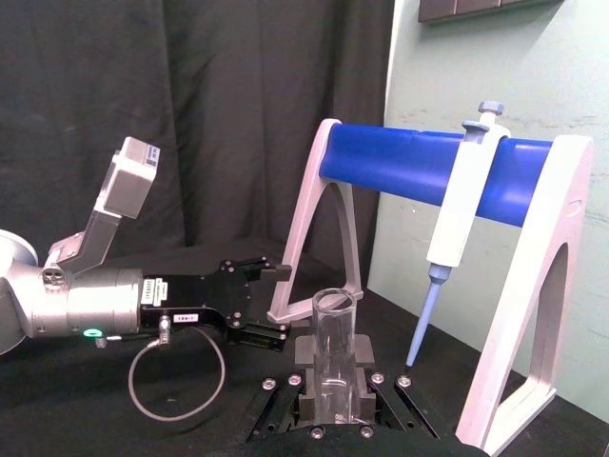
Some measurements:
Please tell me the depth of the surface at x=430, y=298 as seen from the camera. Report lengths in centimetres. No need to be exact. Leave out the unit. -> 33
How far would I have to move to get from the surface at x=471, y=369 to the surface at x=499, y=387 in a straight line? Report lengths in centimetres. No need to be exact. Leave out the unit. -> 17
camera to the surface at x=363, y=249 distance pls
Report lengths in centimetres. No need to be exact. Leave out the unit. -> 105
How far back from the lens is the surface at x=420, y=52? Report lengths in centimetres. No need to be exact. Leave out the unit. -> 83
